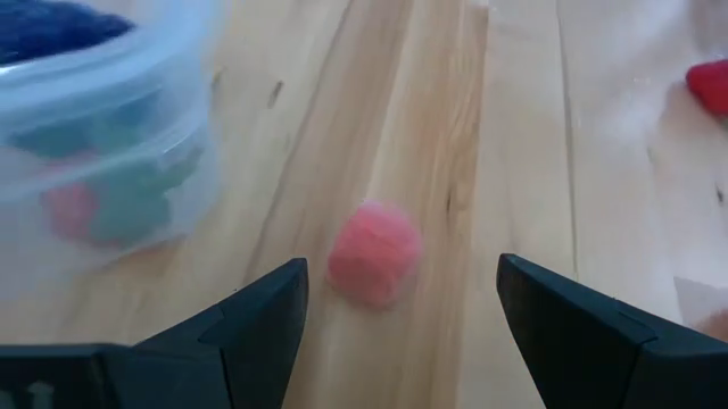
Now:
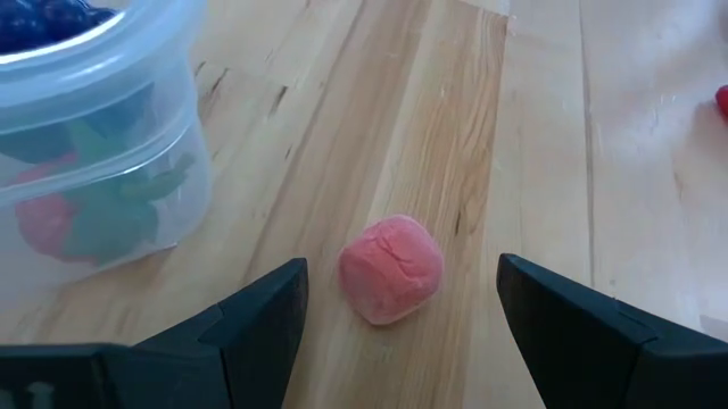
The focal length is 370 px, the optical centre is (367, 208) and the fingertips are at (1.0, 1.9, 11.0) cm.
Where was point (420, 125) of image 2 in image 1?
[409, 114]
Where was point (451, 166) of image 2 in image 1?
[440, 151]
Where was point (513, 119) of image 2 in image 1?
[497, 105]
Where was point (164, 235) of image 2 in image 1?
[177, 224]
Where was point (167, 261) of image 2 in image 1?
[180, 249]
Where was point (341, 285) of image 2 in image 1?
[340, 266]
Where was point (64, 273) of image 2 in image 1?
[86, 259]
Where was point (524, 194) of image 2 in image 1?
[510, 176]
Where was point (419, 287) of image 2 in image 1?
[411, 265]
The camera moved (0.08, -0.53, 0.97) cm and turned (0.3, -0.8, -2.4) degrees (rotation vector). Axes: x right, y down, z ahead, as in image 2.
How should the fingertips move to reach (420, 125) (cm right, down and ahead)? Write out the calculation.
Same point in image 1: (409, 114)
Lens distortion: small
With the camera's turn undone = (409, 114) rotated by (-0.3, 0.8, 2.4) degrees = (418, 118)
Shift in y = 118 - 125 = -7 px, too small to triangulate
Depth by eye: about 16.0 cm
Right of the camera = (x - centre x) * depth / focal length = (420 - 367) * 16.0 / 370 = 2.3 cm
Down from the camera = (y - centre y) * depth / focal length = (125 - 208) * 16.0 / 370 = -3.6 cm
From the fingertips = (right, down, depth) - fingertips = (2.3, -3.6, 16.0) - (1.0, 1.9, 11.0) = (1.3, -5.5, 5.0) cm
Is that point where the fingertips would close? no
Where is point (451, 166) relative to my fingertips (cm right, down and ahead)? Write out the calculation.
Same point in image 1: (440, 151)
Lens distortion: small
With the camera's turn undone = (440, 151) rotated by (-0.3, 0.8, 2.4) degrees = (448, 156)
Shift in y = 156 - 166 = -10 px
Pixels from centre = 156 - 208 = -52 px
Depth = (focal length * move down - pixels from centre * move ahead) / shift = (370 * (-0.53) - (-52) * 0.97) / (-10) = (-196.1 - (-50.44)) / (-10) = -145.66 / (-10) = 14.6 cm
Right of the camera = (x - centre x) * depth / focal length = (451 - 367) * 14.6 / 370 = 3.3 cm
Down from the camera = (y - centre y) * depth / focal length = (166 - 208) * 14.6 / 370 = -1.7 cm
From the fingertips = (right, down, depth) - fingertips = (3.3, -1.7, 14.6) - (1.0, 1.9, 11.0) = (2.3, -3.6, 3.6) cm
Is that point where the fingertips would close? no
